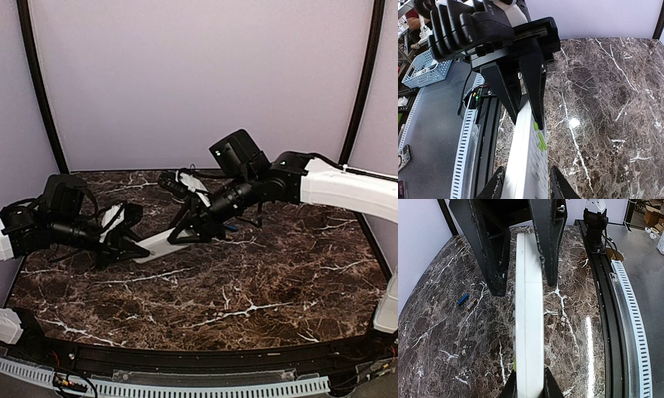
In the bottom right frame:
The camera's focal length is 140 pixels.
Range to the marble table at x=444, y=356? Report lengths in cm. Depth: 30.6 cm.
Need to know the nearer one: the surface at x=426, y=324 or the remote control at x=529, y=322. Going with the remote control at x=529, y=322.
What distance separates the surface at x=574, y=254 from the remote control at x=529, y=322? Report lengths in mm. It's about 460 mm.
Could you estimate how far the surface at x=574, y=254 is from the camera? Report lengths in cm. 46.8 cm or so.
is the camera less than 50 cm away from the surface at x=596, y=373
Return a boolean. True
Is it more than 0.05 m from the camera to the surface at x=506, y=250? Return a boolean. True
